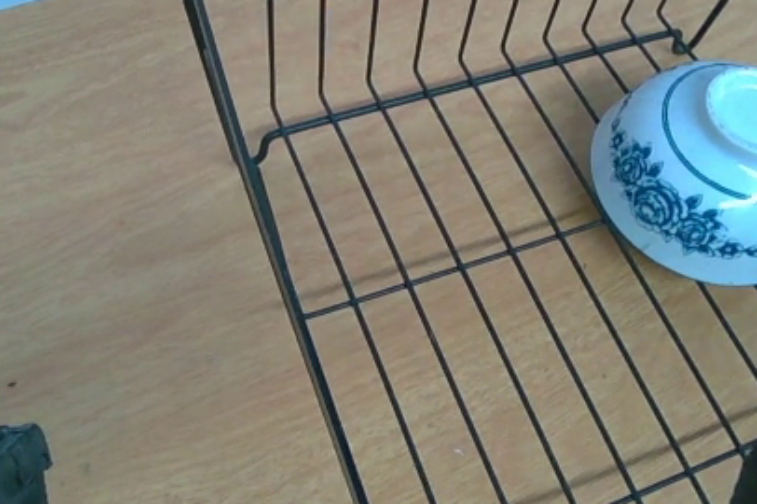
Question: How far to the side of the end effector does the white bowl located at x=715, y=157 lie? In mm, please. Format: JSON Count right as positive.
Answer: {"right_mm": 138}

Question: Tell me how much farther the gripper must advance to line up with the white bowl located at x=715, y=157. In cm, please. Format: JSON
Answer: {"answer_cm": 22.5}

